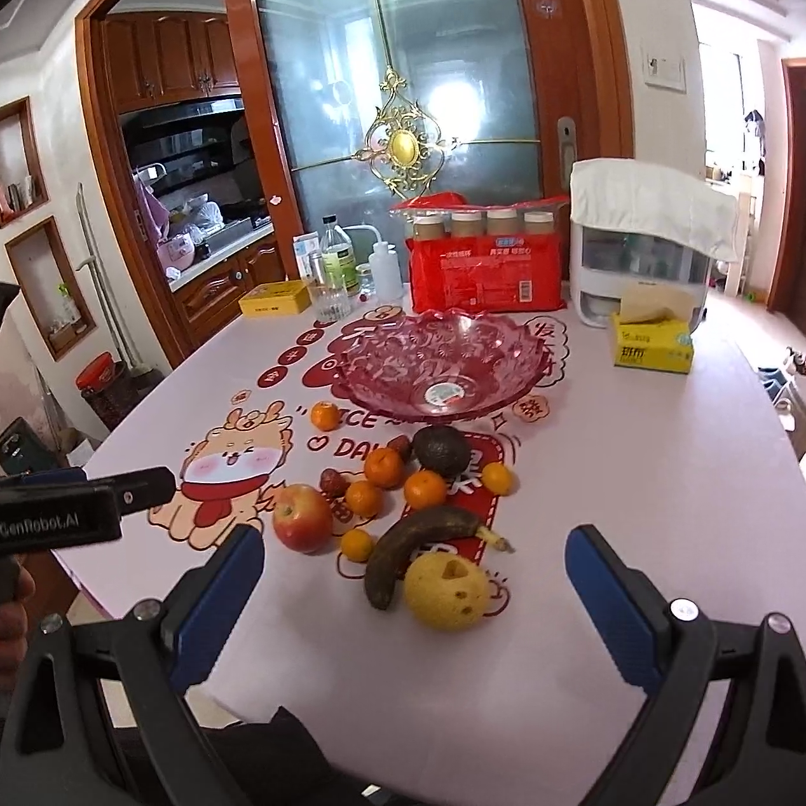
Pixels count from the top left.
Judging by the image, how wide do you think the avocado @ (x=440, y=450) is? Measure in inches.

Roughly 2.8 inches.

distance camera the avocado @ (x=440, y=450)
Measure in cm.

Roughly 40.7 centimeters.

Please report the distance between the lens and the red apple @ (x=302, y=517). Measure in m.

Roughly 0.356 meters.

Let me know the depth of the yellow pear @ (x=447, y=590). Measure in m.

Roughly 0.277 meters.

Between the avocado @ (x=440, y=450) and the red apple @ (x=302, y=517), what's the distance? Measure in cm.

Roughly 15.7 centimeters.

